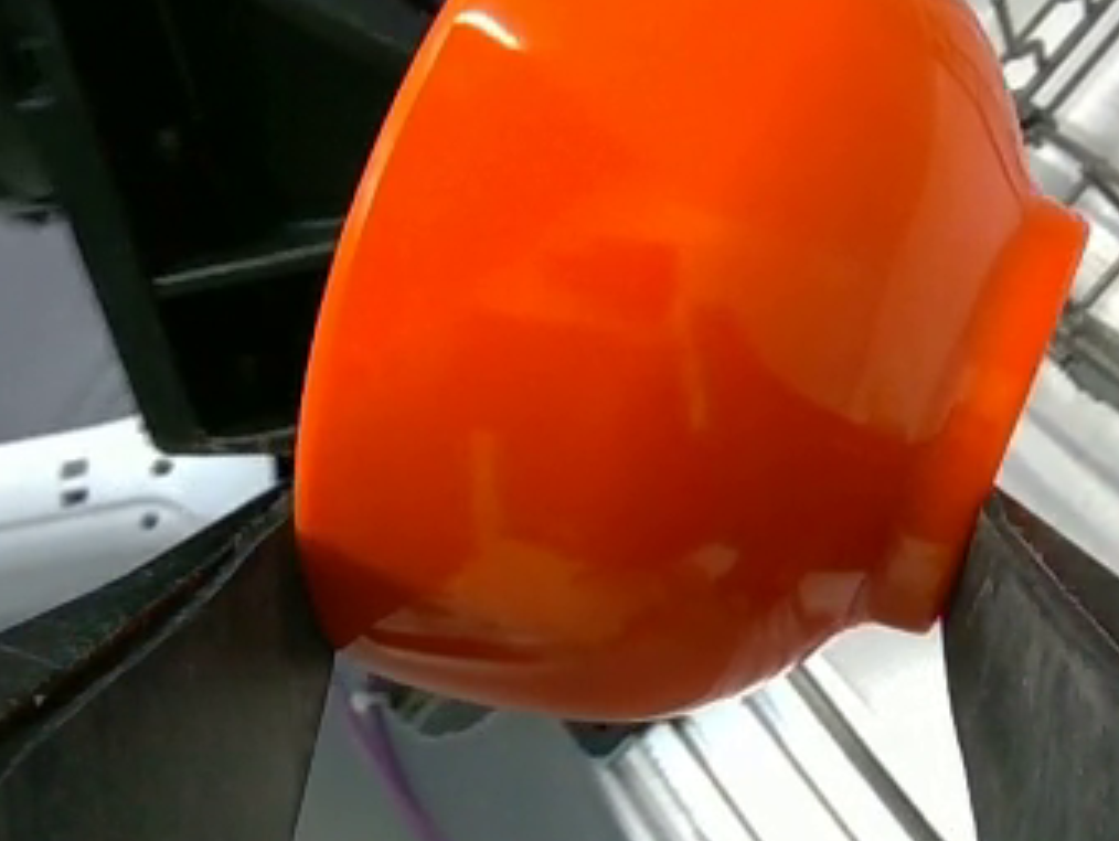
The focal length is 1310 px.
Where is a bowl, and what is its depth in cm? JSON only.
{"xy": [706, 263], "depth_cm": 11.5}
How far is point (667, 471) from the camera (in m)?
0.118
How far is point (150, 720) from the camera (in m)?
0.097
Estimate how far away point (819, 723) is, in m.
0.471
